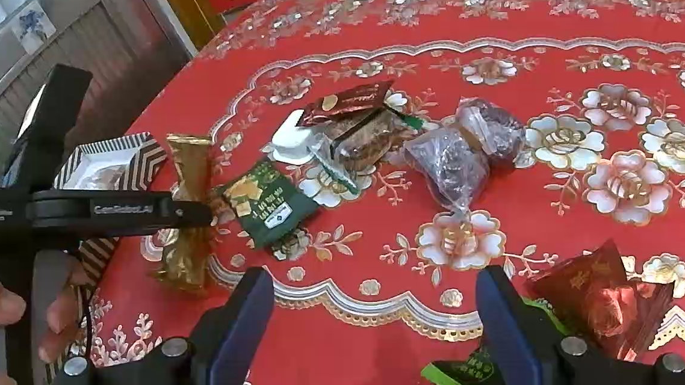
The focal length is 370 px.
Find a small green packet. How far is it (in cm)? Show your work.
Position in the image: (269, 208)
Endpoints: (239, 222), (293, 184)
Size in the image = sqrt((293 - 239)**2 + (222 - 184)**2) = 66 px
True size ~ 4.9 cm
Distance from the camera = focal length * true size / size in the image = 370 * 4.9 / 66 = 27.5 cm
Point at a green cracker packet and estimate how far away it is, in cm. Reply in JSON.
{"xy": [474, 376], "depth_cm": 13.6}
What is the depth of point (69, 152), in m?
0.544
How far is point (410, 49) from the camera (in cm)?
36.3
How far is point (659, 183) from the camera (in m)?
0.183
